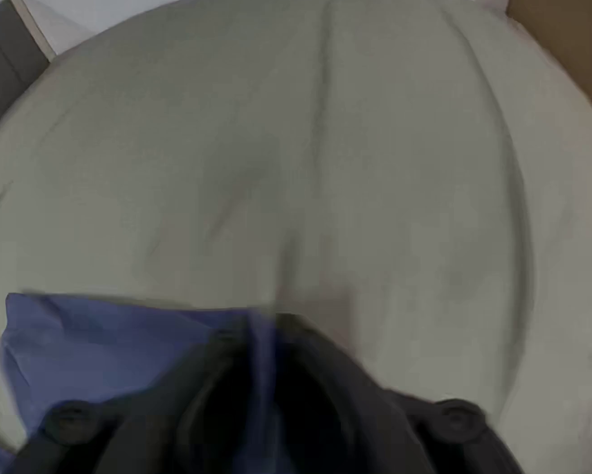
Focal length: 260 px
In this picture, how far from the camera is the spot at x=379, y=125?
14.7 centimeters
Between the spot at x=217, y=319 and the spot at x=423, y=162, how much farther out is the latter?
2.9 centimeters
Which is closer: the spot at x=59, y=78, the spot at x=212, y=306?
The spot at x=212, y=306
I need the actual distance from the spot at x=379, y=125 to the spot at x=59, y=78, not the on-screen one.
53.3 centimeters
